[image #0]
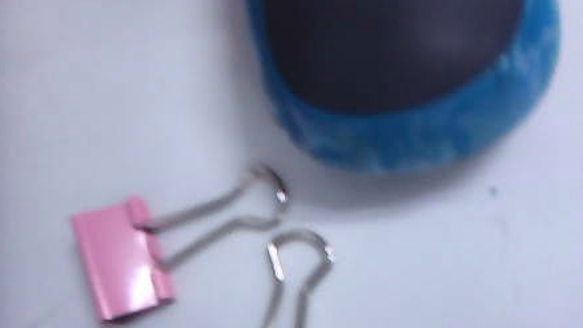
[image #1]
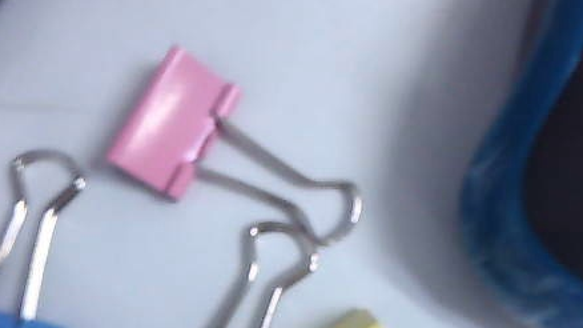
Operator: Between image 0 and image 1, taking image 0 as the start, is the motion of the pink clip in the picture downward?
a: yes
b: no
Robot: b
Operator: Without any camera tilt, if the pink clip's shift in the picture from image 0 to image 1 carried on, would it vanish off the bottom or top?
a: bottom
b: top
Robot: b
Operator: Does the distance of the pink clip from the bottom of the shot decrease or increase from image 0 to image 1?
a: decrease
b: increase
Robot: b
